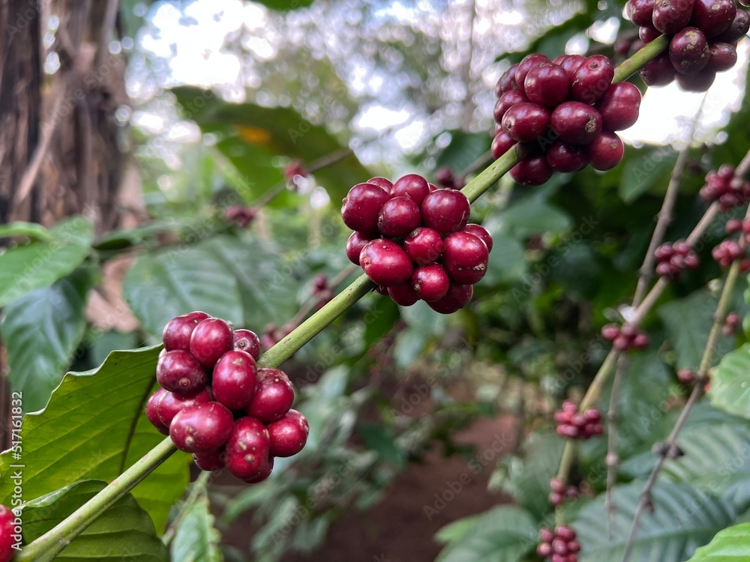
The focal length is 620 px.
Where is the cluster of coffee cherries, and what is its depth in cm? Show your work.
Position in the image: (223, 399)
Opposite edges: (166, 325), (273, 466)
Span in the image = sqrt((273 - 166)^2 + (466 - 325)^2) = 177 px
Actual span: about 3.9 cm
Depth = focal length * actual span / span in the image = 620 * 3.9 / 177 = 13.7 cm
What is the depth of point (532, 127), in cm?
14.3
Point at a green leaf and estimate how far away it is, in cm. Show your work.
Position in the image: (269, 142)
Opposite edges: (172, 91), (365, 180)
Span in the image = sqrt((365 - 172)^2 + (180 - 91)^2) = 213 px
Actual span: about 15.0 cm
Depth = focal length * actual span / span in the image = 620 * 15.0 / 213 = 43.7 cm
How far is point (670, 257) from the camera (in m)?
0.26
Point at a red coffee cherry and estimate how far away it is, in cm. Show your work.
Position in the image: (247, 448)
Opposite edges: (243, 479), (251, 417)
Span in the image = sqrt((251 - 243)^2 + (479 - 417)^2) = 63 px
Actual span: about 1.4 cm
Depth = focal length * actual span / span in the image = 620 * 1.4 / 63 = 13.8 cm
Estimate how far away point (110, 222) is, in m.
0.41
